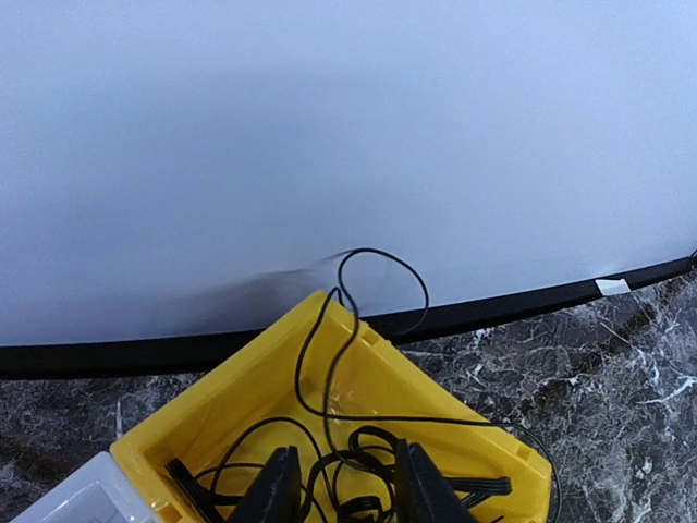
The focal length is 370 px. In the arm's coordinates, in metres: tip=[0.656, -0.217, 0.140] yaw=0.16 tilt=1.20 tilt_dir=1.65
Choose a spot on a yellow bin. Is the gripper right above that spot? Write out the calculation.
Yellow bin: at (247, 389)
Where the gripper would land: (309, 506)
Offset right in the image ≈ -0.035 m
Offset up in the image ≈ 0.044 m
Image right, in the arm's axes = (cos(yaw), sin(yaw)) = (cos(0.16), sin(0.16)) = (0.987, 0.159)
Image up, in the arm's axes = (-sin(yaw), cos(yaw)) = (-0.159, 0.987)
Move = offset right · image right + offset up · image up = -0.035 · (0.987, 0.159) + 0.044 · (-0.159, 0.987) = (-0.042, 0.038) m
Goal = tip + move = (0.656, -0.217) + (-0.042, 0.038) = (0.614, -0.179) m
Length of the move = √((-0.042)² + 0.038²) = 0.057 m
Lined up (within 0.02 m)? 0.057 ≥ 0.02, so no
